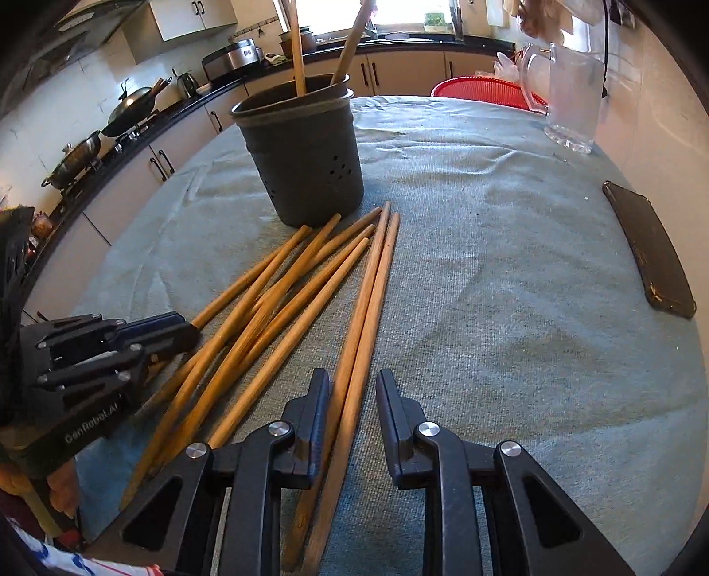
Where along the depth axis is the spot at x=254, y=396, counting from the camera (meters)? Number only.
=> 0.13
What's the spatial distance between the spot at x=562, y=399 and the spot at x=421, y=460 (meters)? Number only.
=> 0.09
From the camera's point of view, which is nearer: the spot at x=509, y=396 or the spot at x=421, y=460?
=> spot at x=421, y=460
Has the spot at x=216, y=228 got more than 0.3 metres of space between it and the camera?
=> No
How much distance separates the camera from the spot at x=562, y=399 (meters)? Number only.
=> 0.10
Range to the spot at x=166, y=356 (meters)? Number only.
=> 0.13
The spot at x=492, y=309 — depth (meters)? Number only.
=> 0.14
